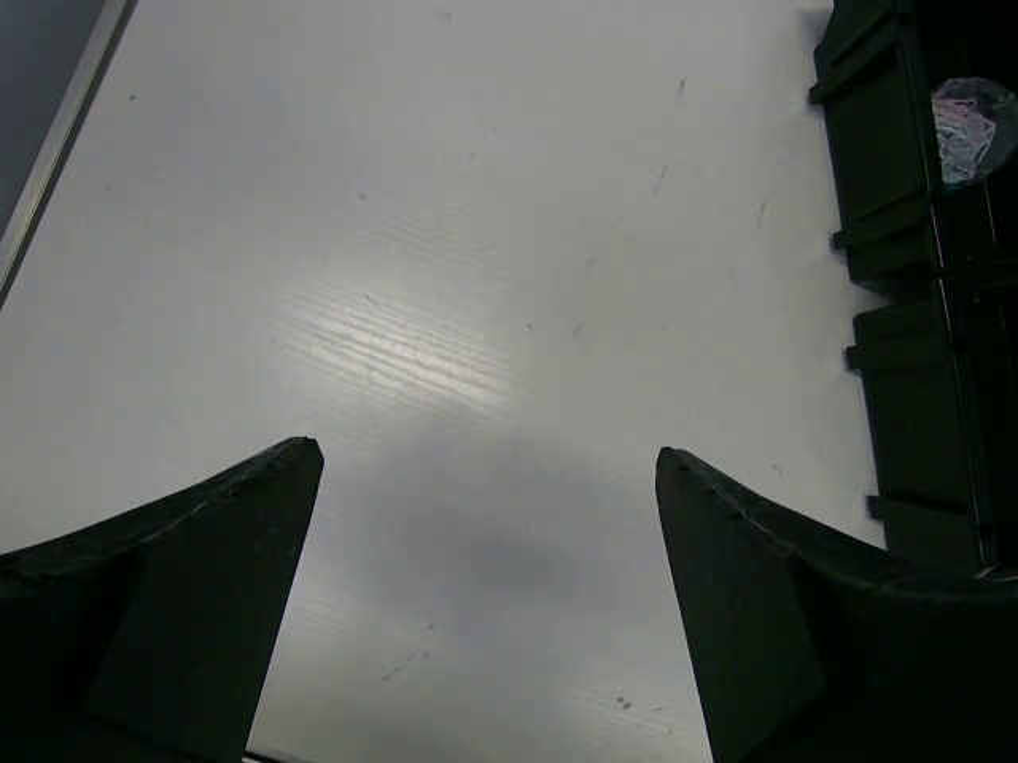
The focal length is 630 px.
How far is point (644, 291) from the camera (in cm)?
36.0
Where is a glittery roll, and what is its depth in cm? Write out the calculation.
Pixel: (971, 127)
Edges: (971, 79), (985, 176)
Size in pixels = √((985 - 971)² + (176 - 79)²) = 98 px
Real size ≈ 5.2 cm
Distance = focal length · real size / size in pixels = 630 · 5.2 / 98 = 33.4 cm
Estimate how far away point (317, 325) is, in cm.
34.0
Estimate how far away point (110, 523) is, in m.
0.092
